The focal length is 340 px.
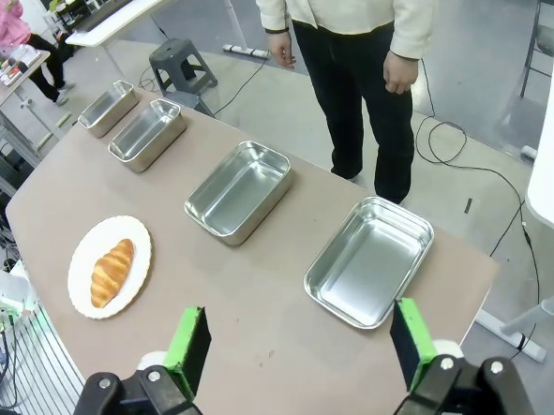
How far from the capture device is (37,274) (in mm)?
678

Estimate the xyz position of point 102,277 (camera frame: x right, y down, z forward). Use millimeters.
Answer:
(-325, 128, 562)

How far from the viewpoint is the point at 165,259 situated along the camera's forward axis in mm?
602

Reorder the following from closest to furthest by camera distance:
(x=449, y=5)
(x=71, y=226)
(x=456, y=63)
(x=71, y=226), (x=456, y=63), (x=449, y=5)

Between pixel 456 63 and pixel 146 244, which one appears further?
pixel 456 63

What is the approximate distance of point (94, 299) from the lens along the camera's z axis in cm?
55.5

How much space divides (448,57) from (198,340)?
2.498m

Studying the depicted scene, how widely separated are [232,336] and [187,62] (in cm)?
235.1

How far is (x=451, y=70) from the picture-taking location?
6.301ft

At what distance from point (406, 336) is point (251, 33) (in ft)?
9.980

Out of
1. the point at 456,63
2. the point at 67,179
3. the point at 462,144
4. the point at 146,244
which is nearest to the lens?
the point at 146,244

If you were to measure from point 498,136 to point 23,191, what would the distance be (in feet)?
7.208

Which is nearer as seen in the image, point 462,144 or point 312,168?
point 312,168

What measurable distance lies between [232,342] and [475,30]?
283.8cm

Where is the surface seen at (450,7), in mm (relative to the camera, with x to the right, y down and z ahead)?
(1517, -1783, 2338)

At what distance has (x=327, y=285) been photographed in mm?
501

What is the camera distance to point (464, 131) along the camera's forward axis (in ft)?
5.404

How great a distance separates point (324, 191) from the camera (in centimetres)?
59.3

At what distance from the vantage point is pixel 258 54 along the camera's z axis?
97.31 inches

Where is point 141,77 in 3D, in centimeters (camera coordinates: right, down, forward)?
(-126.9, -122.3, 282.5)

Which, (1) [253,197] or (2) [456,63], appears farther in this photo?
(2) [456,63]

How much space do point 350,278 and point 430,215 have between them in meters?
1.129

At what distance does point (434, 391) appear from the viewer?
77 millimetres
